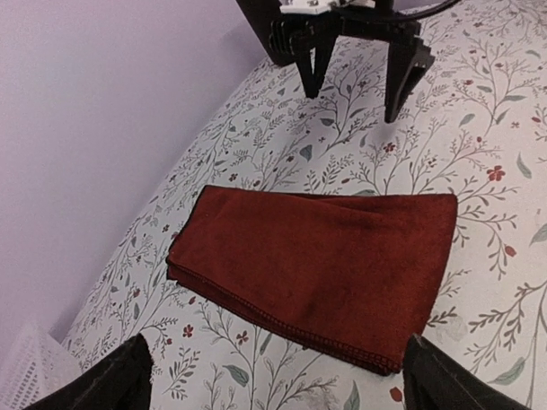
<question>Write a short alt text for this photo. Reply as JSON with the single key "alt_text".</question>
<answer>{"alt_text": "A folded cloth lies on a surface with a floral pattern, with dark gripper parts at the edges of the view."}</answer>
<question>I'd like to know the distance between the surface at <78, 116> and the towel at <323, 261>. No need to be exact.</question>
<answer>~21 in</answer>
<question>Compare the depth of the surface at <80, 93> and the towel at <323, 261>. Which is farther?</question>
<answer>The surface at <80, 93></answer>
<question>Tell me the distance between the camera and the surface at <450, 300>. No need to be exact.</question>
<answer>~7 in</answer>
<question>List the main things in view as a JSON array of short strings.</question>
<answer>["dark red folded cloth", "floral-patterned surface", "black two-fingered gripper", "white mesh-like object", "plain pale wall or panel", "dark gripper tips at the bottom edge"]</answer>
<question>From this vantage point, how far off is the surface at <340, 309>? No need to be exact.</question>
<answer>~9 in</answer>
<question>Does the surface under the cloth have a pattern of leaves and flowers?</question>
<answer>Yes, it does.</answer>
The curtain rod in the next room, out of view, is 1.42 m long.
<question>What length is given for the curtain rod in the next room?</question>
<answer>The curtain rod is 1.42 m long.</answer>
